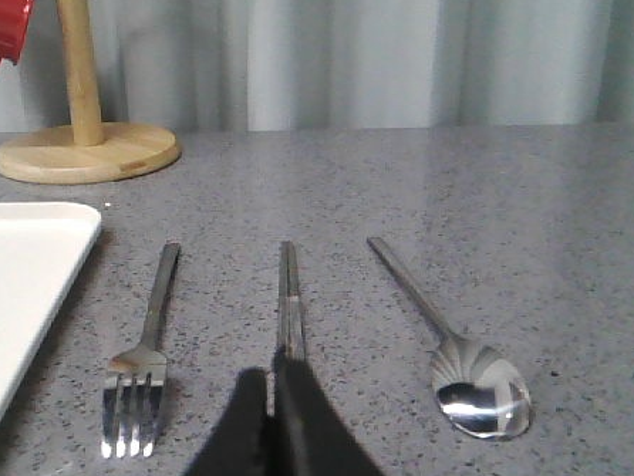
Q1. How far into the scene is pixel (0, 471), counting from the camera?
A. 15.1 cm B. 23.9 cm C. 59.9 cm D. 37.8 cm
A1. B

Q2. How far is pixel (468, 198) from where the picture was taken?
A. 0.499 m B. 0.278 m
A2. A

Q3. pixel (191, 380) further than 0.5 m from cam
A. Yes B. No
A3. B

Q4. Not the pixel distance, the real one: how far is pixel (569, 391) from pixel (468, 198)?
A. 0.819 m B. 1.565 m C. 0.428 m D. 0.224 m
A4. D

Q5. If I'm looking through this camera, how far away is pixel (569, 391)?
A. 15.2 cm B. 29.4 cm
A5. B

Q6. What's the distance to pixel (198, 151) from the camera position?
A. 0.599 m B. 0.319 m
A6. A

